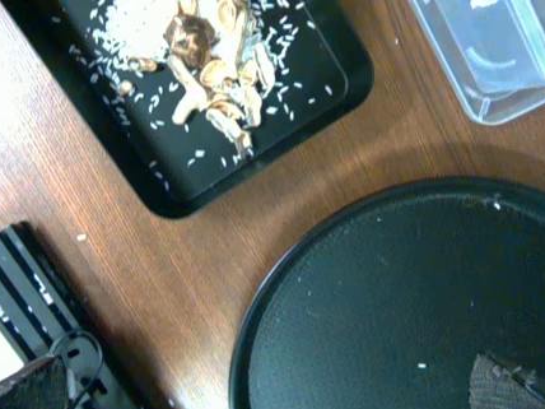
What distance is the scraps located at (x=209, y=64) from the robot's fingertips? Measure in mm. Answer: 263 millimetres
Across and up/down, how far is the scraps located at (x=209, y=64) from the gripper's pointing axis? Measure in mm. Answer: 47 millimetres left, 48 millimetres up
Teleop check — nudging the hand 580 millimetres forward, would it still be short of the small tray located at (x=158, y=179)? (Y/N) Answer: N
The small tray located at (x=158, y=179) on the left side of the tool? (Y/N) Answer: Y
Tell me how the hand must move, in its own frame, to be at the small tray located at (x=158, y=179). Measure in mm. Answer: 92 millimetres left, 37 millimetres down, 243 millimetres forward
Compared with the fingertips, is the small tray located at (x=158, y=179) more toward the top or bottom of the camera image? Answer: top
